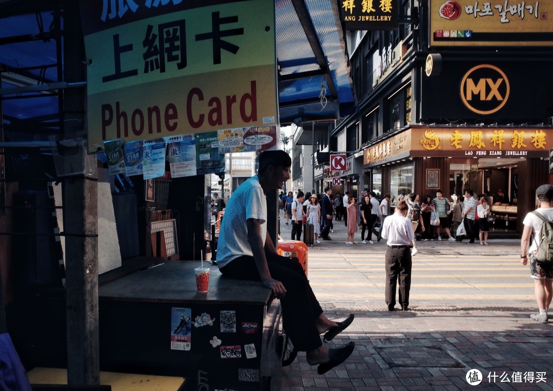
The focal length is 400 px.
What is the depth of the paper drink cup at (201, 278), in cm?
322.7
